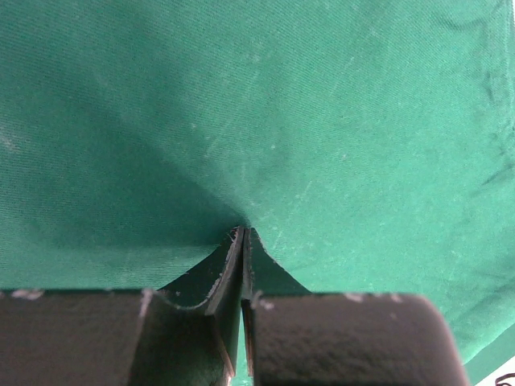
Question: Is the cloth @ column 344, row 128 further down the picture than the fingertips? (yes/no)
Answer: No.

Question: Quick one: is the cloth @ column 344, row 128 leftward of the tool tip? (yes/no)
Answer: No.

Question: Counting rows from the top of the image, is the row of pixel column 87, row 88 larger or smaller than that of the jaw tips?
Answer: Smaller.

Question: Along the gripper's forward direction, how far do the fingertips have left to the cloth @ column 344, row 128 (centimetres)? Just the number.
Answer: 3.4

